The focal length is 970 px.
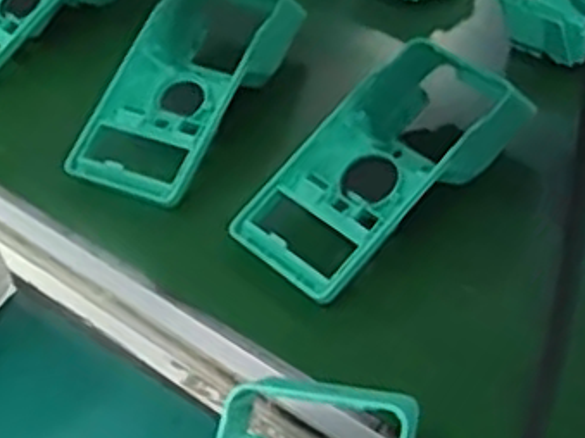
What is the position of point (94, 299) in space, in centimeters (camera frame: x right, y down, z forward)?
(-11.0, 4.4, 54.8)

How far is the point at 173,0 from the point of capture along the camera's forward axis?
668 millimetres

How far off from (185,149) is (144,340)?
136 mm

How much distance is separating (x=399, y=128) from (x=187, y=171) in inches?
5.41

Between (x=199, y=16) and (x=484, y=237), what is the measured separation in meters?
0.266

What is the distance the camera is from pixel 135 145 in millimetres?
615

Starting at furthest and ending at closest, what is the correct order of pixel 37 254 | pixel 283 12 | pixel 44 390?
pixel 283 12 > pixel 37 254 > pixel 44 390

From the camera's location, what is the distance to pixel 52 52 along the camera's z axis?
2.269 ft

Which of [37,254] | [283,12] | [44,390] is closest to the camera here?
[44,390]

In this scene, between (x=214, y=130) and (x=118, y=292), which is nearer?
(x=118, y=292)

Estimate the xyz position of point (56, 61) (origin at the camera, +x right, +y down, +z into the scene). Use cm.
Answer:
(-16.2, -10.8, 68.1)

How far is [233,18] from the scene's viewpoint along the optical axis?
0.693 meters

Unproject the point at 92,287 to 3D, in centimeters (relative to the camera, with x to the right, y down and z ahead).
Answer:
(-11.2, 3.8, 55.4)

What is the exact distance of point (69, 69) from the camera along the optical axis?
2.189ft

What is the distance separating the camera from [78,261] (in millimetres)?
568

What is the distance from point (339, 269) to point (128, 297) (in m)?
0.118

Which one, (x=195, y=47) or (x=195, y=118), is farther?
(x=195, y=47)

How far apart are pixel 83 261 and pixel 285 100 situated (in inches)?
7.05

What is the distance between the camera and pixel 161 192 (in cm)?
59.3

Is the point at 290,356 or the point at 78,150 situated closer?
the point at 290,356

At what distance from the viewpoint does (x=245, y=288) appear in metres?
0.568

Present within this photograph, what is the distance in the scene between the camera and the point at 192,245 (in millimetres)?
587

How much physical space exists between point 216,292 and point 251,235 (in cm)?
4.0
